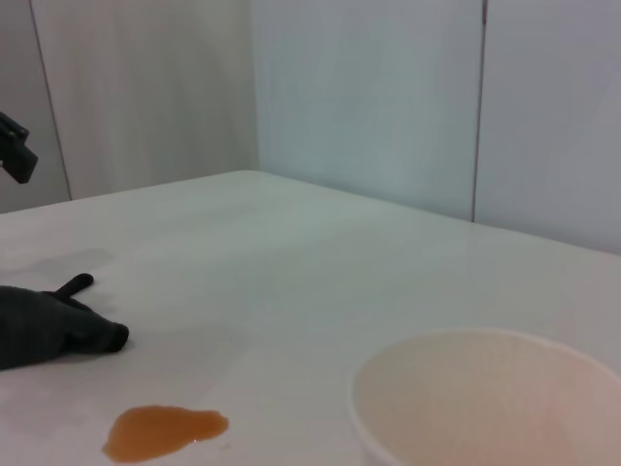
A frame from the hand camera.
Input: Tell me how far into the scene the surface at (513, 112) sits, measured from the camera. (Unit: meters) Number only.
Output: 0.522
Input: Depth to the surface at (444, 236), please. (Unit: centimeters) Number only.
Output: 53.8
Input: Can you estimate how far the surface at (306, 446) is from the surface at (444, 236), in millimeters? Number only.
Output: 315
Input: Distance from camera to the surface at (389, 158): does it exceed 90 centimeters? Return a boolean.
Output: false
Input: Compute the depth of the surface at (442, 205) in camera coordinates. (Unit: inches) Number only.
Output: 23.8
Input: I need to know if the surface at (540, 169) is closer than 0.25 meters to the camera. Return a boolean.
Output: false
